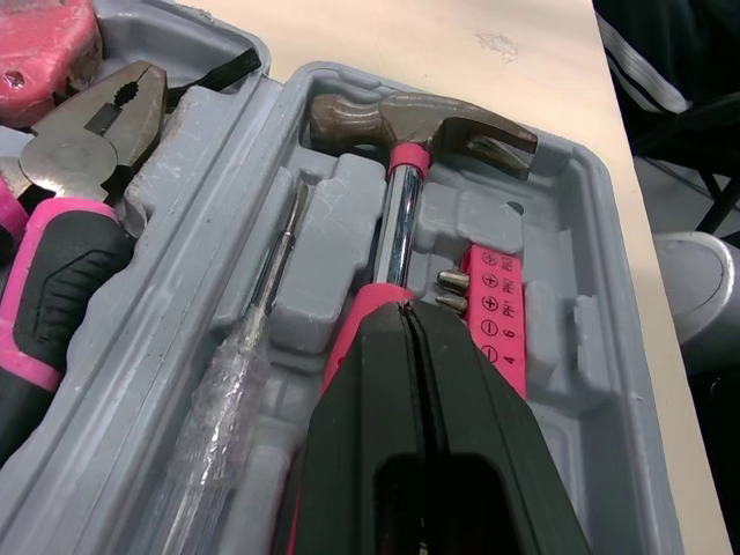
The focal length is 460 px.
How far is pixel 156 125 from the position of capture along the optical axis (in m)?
0.13

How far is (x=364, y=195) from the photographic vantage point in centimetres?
13.4

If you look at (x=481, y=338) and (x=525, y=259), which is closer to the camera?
(x=481, y=338)

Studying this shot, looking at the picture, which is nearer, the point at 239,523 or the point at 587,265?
the point at 239,523

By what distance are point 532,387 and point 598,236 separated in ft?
0.20

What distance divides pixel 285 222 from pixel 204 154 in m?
0.03

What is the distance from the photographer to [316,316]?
0.11 m

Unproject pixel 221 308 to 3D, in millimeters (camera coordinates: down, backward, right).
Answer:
(6, -104, -33)

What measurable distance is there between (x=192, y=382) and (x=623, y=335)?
11.2cm

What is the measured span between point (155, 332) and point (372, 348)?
0.05 m

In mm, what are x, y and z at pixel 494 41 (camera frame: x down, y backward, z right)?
(-122, -229, 64)

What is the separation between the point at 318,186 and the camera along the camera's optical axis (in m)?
0.13

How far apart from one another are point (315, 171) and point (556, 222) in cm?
8.9

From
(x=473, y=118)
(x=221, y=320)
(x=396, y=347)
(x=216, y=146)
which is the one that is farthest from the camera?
(x=473, y=118)

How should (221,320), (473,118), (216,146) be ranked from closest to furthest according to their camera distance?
(221,320) < (216,146) < (473,118)

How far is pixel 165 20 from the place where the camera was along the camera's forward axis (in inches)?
6.20

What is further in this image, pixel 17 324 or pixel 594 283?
pixel 594 283

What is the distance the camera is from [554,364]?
12.0cm

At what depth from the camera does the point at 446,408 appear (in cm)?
6.3

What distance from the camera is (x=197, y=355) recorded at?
3.82 inches

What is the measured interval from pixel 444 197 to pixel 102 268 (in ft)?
0.32

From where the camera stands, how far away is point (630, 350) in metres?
0.12

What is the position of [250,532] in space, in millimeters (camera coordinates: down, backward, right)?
(47, -85, -22)
